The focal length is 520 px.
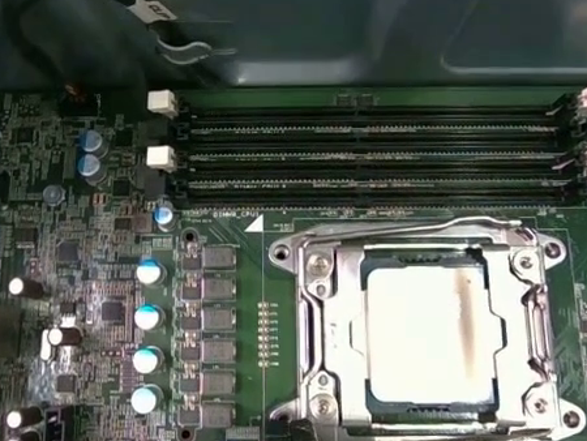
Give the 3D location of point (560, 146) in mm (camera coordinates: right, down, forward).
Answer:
(94, -26, 188)

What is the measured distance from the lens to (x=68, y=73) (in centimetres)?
17.6

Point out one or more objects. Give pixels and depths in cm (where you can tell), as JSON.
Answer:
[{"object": "cpu cover", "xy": [328, 313], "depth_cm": 17.1}, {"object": "thin wire locking lever", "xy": [403, 232]}]

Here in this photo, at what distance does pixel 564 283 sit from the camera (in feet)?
0.60

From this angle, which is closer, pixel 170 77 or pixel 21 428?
pixel 21 428

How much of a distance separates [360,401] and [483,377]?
4.0cm

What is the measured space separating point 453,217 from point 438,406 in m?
0.06

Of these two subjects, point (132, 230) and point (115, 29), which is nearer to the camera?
point (115, 29)

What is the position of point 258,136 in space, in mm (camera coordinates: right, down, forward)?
(-13, -30, 186)

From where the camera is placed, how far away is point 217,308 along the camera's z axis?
0.17m

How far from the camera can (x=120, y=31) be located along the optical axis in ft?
0.53

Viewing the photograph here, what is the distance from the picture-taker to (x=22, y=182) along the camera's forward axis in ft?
0.60

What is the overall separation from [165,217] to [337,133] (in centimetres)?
6.8

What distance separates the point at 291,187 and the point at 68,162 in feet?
0.27

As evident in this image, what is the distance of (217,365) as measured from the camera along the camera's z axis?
168mm

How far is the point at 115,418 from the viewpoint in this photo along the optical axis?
0.17 metres

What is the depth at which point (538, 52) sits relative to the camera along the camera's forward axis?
181 millimetres
